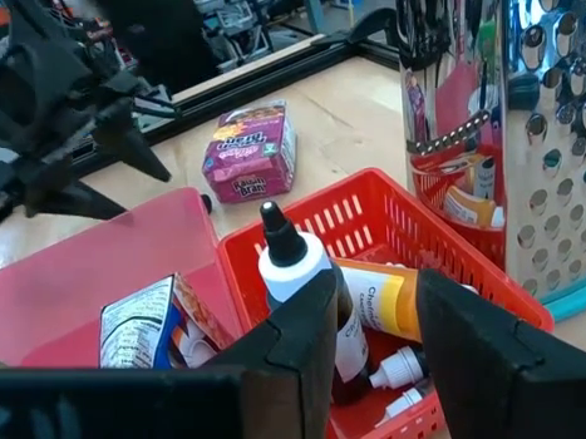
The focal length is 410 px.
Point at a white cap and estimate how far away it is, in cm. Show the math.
Position in the image: (399, 371)
Edges: (373, 385), (417, 360)
Span in the image = √((417 − 373)² + (385 − 360)²) = 51 px
Actual span ≈ 2.5 cm
Distance = focal length × actual span ÷ span in the image = 410 × 2.5 ÷ 51 = 20.1 cm
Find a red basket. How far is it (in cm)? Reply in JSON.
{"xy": [374, 226], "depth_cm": 27.3}
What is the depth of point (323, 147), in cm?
41.4
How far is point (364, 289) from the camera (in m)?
0.203
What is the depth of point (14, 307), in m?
0.275
